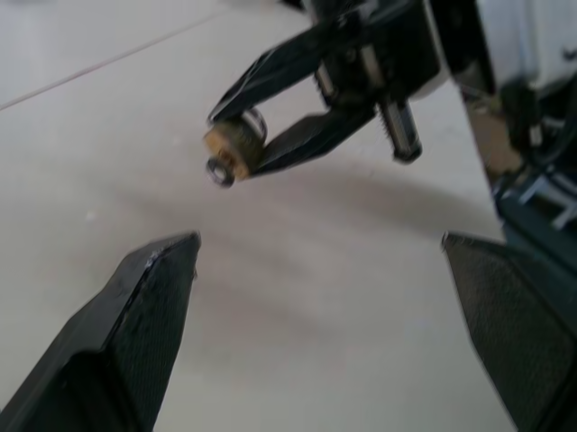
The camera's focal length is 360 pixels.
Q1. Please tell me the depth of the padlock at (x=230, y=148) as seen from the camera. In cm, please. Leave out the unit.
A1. 14.4

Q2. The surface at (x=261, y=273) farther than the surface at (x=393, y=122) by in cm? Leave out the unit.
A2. 3.4

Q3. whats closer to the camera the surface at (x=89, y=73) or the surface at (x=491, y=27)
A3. surface at (x=491, y=27)

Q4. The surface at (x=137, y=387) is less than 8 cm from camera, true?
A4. Yes.

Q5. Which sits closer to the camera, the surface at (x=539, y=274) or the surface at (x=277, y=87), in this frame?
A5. surface at (x=539, y=274)

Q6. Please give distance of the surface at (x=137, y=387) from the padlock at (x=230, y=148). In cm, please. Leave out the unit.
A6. 9.9

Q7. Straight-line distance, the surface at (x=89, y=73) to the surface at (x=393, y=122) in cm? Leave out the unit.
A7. 26.9

